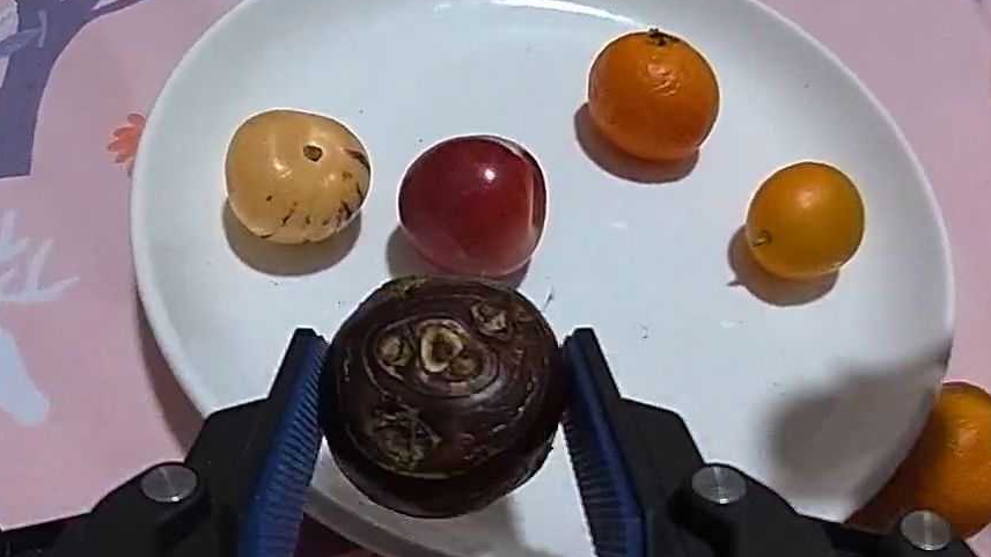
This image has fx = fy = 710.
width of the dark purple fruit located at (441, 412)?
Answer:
approximately 37 mm
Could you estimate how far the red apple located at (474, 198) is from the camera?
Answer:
approximately 179 mm
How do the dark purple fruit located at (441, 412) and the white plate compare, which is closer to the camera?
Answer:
the dark purple fruit
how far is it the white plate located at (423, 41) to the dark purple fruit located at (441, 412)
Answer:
approximately 195 mm
